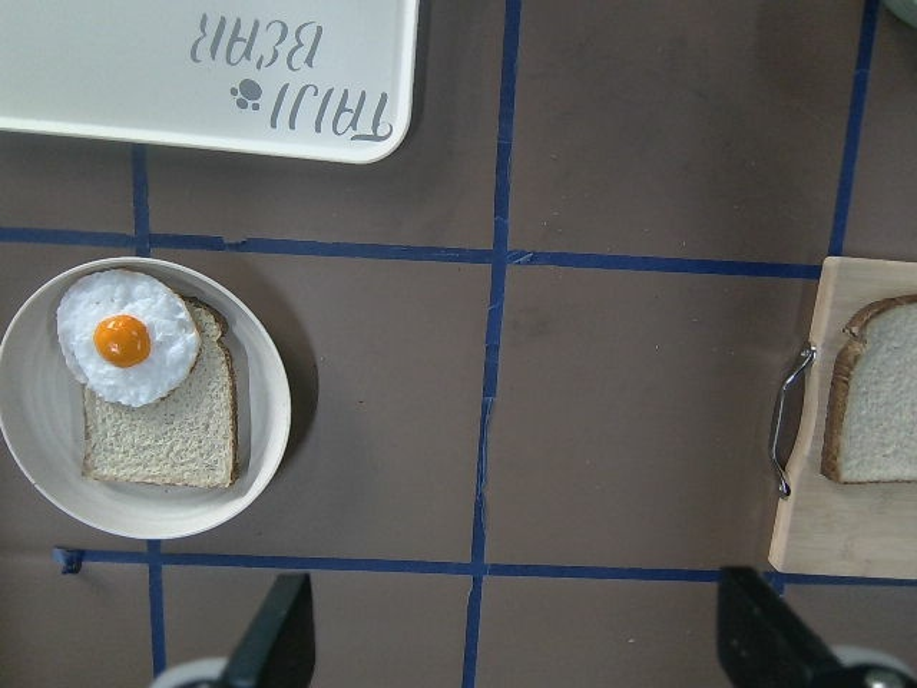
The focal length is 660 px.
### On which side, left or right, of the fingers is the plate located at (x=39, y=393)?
That's left.

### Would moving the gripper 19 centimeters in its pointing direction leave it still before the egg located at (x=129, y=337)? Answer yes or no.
yes

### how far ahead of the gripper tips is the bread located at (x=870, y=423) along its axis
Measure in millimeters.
Looks like 306 millimeters.

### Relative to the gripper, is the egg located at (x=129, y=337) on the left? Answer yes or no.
yes

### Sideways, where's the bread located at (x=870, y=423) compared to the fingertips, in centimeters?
27.6 centimeters to the right.

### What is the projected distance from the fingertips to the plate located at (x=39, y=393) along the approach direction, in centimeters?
Approximately 30.4 centimeters.

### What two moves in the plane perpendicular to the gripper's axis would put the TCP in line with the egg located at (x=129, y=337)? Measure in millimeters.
Move the gripper 229 millimeters to the left and 37 millimeters up.

